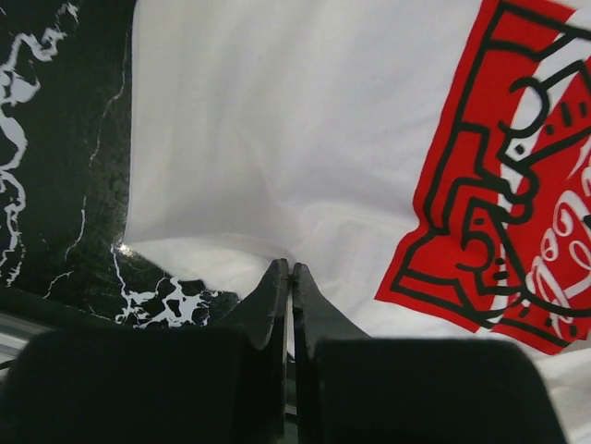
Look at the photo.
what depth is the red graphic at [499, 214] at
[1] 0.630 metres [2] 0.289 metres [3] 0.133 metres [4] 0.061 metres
[2]
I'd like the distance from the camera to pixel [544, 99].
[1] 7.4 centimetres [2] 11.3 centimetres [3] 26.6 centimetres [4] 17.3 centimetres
[3]
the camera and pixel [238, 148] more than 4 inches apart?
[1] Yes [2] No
[1]
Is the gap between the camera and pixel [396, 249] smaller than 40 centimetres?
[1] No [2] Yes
[2]
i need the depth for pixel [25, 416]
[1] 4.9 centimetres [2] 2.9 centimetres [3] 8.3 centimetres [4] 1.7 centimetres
[2]
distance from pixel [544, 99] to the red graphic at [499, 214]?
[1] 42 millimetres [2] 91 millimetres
[2]
